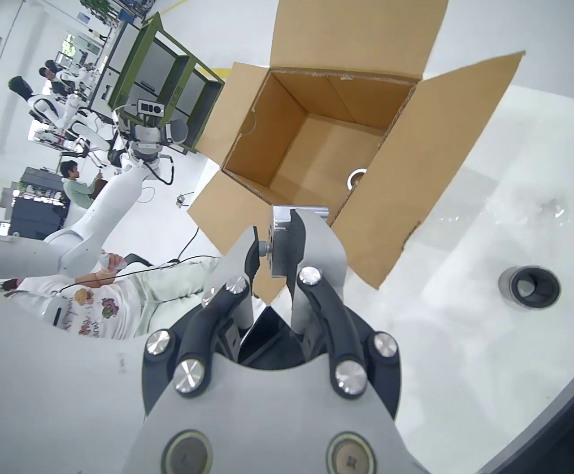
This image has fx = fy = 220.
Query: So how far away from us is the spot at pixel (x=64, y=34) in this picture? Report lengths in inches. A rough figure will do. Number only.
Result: 146
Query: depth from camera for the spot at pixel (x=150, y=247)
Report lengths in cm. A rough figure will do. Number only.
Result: 224
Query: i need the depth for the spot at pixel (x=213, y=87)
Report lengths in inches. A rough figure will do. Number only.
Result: 71
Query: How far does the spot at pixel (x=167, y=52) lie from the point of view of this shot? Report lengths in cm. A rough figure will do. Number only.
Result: 154
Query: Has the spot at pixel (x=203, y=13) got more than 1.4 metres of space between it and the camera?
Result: yes
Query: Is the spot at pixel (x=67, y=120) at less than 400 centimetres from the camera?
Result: yes
